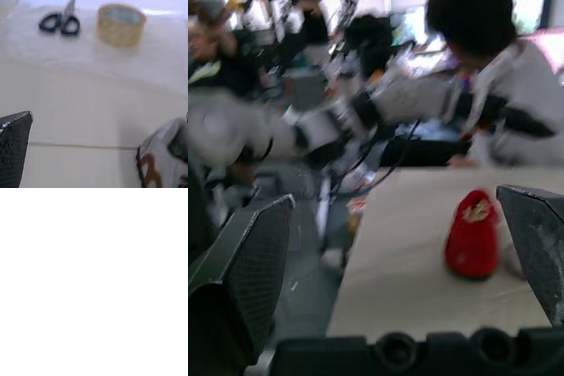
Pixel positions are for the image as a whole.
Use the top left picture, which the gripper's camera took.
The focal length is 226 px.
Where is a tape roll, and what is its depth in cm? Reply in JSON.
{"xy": [120, 23], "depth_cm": 40.3}
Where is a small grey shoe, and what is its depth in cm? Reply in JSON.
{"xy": [172, 183], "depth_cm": 20.1}
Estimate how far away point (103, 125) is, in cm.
29.6
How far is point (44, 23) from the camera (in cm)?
44.7
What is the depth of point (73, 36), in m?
0.431
